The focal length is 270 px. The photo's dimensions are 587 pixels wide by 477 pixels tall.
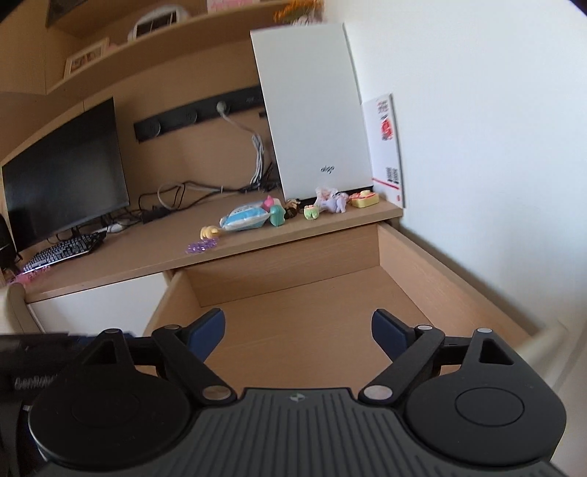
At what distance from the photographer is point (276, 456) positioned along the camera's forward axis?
4.1 cm

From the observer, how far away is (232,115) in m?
0.844

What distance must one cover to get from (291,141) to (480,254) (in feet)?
1.365

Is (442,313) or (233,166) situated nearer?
(442,313)

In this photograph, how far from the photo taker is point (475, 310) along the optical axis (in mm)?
261

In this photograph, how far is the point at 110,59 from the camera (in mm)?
530

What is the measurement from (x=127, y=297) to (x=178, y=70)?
2.622 feet

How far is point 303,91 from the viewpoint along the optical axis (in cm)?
48.9

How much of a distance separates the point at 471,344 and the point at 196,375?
0.085 m

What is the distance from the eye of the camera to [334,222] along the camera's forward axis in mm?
478

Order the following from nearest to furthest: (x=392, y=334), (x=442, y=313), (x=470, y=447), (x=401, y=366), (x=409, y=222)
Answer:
(x=470, y=447) → (x=401, y=366) → (x=392, y=334) → (x=442, y=313) → (x=409, y=222)

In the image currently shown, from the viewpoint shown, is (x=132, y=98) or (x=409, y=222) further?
(x=132, y=98)

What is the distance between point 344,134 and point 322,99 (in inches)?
3.50

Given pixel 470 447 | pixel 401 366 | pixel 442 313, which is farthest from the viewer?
pixel 442 313

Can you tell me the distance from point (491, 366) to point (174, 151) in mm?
1035

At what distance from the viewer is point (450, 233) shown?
13.60 inches

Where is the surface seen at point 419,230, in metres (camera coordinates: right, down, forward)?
(0.204, -0.042, 0.437)

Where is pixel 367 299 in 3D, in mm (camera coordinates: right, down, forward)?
(112, 75, 448)

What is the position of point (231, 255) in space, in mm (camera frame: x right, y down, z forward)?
(-127, 0, 485)

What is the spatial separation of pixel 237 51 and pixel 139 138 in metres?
0.475

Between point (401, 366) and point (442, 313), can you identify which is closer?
point (401, 366)

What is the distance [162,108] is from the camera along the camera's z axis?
31.09 inches

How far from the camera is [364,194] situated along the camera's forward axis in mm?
523
